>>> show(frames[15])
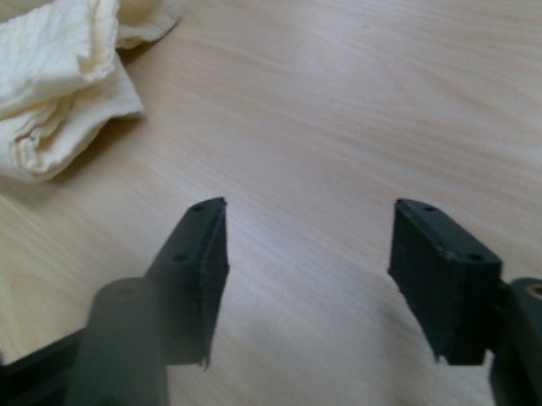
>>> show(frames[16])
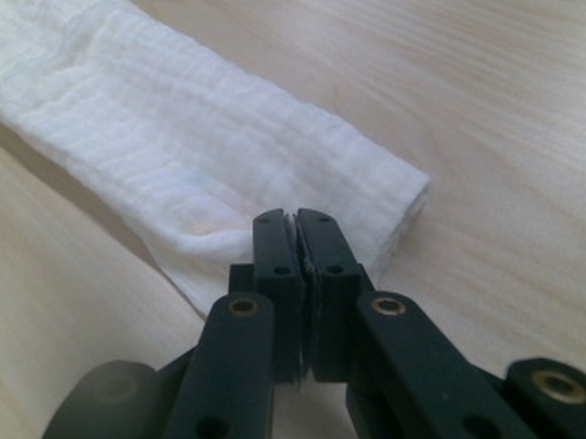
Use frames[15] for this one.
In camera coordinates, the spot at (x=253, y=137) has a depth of 17.2 cm.
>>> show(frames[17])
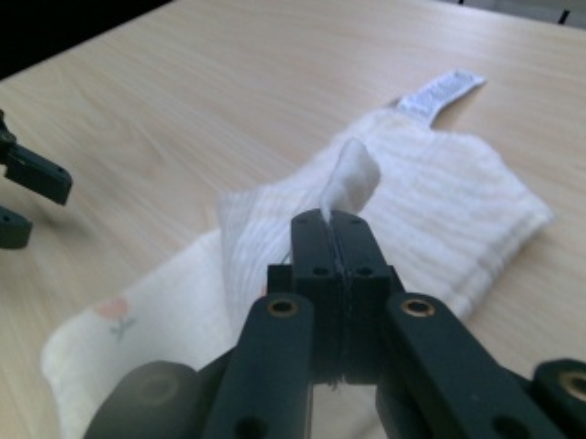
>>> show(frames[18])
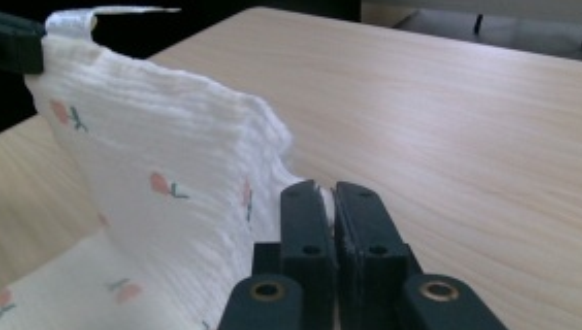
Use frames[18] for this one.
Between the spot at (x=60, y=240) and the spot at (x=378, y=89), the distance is 30.4 cm.
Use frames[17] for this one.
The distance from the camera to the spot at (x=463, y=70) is 33.3 cm.
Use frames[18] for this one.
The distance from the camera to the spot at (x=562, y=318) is 21.8 cm.
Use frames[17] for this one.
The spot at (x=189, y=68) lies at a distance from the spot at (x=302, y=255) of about 36.8 cm.
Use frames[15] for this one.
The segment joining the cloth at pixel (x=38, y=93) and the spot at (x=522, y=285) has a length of 18.4 cm.
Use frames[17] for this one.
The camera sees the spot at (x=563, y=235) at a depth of 21.7 cm.
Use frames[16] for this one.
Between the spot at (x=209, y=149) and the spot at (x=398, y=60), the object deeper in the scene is the spot at (x=398, y=60).
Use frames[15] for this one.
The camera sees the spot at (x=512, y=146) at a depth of 14.7 cm.
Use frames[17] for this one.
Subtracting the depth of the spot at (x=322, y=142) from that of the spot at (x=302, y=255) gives -20.7 cm.
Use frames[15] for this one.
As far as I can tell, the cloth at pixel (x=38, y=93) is 15.9 cm from the camera.
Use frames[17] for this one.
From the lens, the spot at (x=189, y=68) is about 40.2 cm away.
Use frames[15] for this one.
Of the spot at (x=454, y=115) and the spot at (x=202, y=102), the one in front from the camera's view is the spot at (x=454, y=115).
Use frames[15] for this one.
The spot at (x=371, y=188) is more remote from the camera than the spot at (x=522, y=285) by 8.0 cm.
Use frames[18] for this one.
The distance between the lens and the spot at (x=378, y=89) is 42.9 cm.
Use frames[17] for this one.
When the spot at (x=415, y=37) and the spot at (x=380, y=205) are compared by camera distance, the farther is the spot at (x=415, y=37).
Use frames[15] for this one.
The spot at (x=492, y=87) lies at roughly 16.6 cm from the camera.
